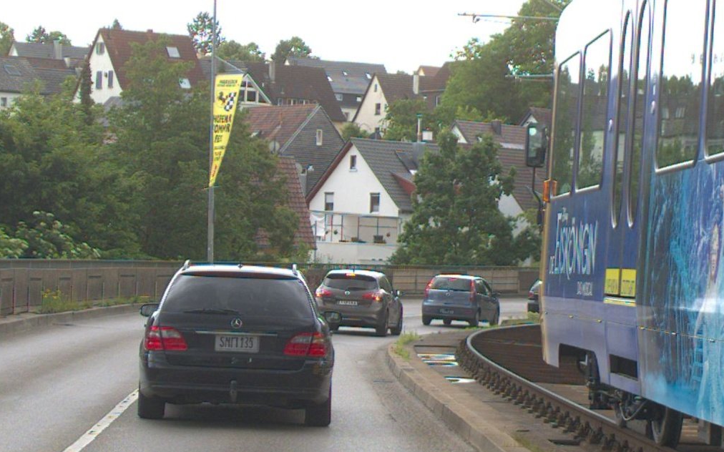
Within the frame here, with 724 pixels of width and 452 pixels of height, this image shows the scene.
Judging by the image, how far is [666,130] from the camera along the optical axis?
1511 centimetres

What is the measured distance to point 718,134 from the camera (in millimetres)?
13142

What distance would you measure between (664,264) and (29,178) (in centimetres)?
6471

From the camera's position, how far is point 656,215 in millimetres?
15303

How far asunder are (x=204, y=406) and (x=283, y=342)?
94 cm

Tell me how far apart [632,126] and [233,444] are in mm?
5225

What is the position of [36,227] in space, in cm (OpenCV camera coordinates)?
(-1037, 3, 7786)

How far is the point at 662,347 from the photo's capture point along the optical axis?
14.7 meters

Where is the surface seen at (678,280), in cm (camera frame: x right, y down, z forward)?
(183, 32, 1421)

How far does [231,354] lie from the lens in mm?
21026

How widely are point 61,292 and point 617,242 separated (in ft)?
116

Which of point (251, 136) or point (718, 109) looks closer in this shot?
point (718, 109)

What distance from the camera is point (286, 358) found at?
69.9 ft

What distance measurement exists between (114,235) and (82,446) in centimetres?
5909

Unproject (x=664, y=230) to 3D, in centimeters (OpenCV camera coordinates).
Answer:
(182, 3, 1475)

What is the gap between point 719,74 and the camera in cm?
1320

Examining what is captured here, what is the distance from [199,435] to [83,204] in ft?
188

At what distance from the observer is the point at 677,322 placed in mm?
14123

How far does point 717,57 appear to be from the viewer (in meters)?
13.2
